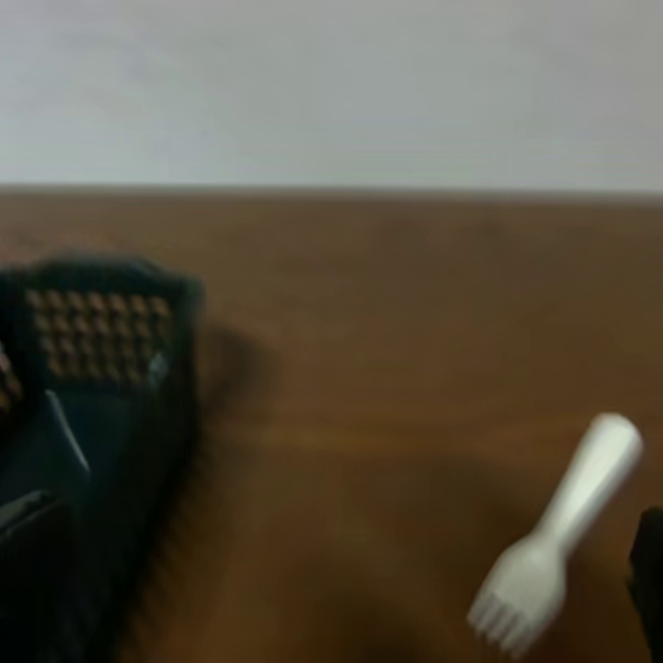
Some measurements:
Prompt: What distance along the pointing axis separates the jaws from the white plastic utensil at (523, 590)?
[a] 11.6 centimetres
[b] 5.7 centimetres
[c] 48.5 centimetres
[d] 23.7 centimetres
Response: a

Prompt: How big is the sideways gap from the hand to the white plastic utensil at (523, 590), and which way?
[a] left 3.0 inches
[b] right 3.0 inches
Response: b

